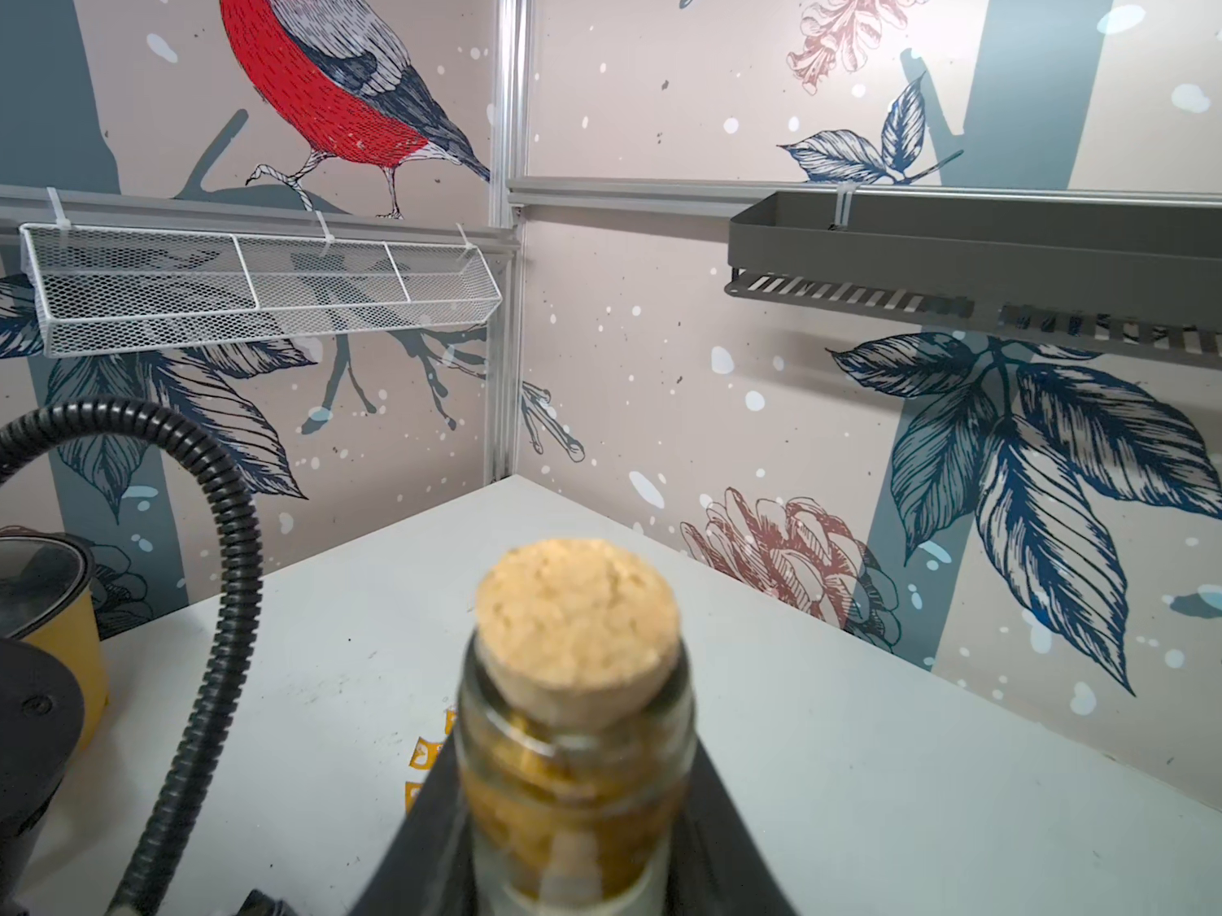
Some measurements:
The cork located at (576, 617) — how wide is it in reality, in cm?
approx. 2.2 centimetres

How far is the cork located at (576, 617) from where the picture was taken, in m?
approx. 0.060 metres

